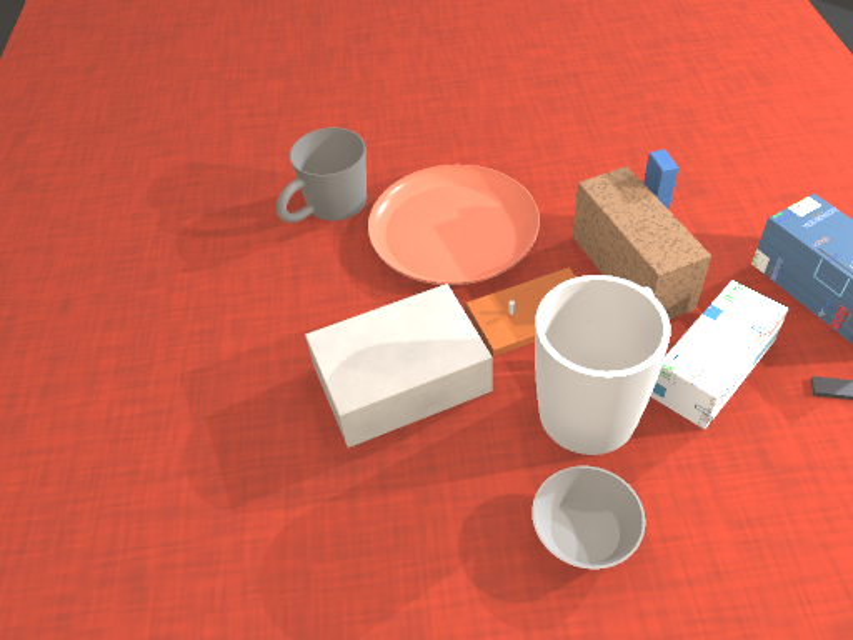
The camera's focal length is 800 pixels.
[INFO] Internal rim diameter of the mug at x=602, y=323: 8 centimetres
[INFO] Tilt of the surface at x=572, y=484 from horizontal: 62°
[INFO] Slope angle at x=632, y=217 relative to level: 0°
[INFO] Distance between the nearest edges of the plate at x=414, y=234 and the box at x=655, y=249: 3 centimetres
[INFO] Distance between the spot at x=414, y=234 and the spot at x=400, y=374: 21 centimetres
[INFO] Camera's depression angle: 50°
